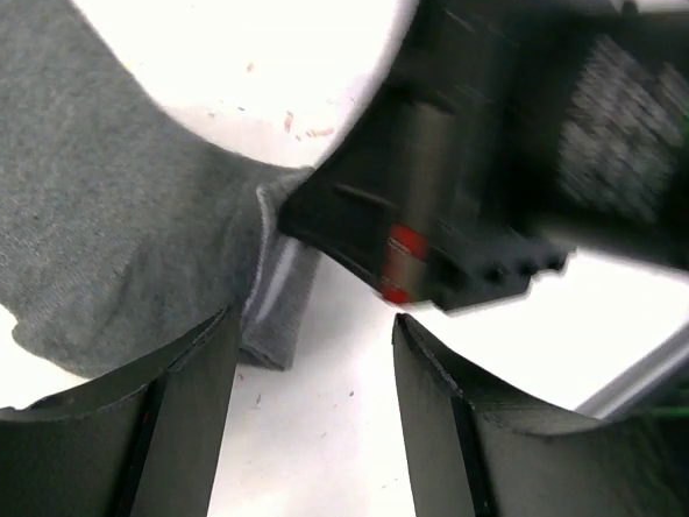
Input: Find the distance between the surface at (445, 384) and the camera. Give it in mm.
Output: 88 mm
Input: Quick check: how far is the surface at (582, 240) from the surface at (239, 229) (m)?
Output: 0.132 m
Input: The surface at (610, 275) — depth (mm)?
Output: 318 mm
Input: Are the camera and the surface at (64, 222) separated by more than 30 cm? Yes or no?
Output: no
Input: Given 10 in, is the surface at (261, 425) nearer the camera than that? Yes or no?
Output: yes
